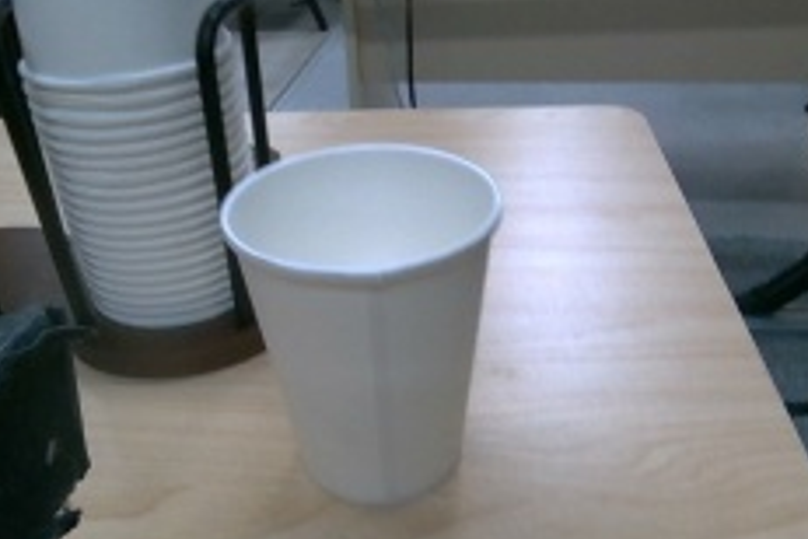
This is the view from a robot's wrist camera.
Along its longest axis, the cup seen at (358, 225) measures 10.7cm.
The estimated width of the cup seen at (358, 225) is 6.1cm.
Looking through the camera, the cup seen at (358, 225) is about 24.5cm away.
